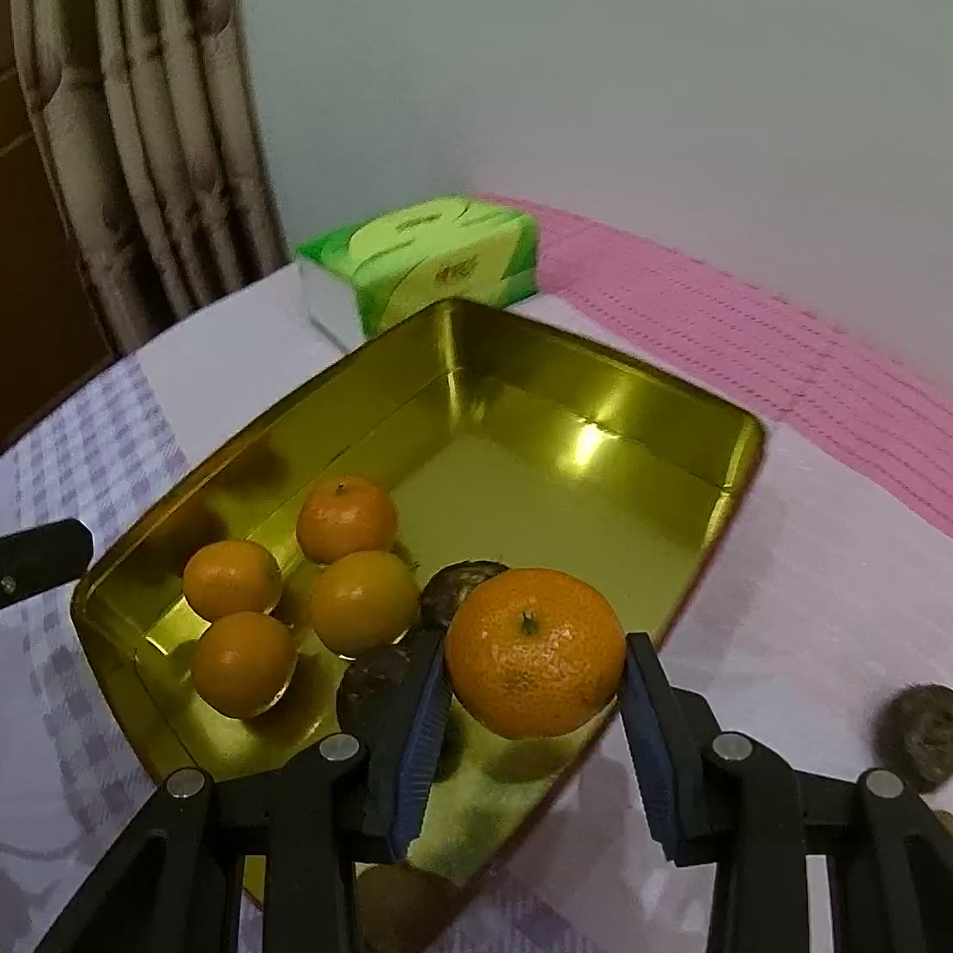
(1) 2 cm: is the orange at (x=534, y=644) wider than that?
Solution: yes
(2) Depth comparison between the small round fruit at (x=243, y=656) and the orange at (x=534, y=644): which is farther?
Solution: The farther one is the small round fruit.
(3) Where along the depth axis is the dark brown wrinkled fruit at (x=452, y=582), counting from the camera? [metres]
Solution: It's roughly 0.183 m from the lens.
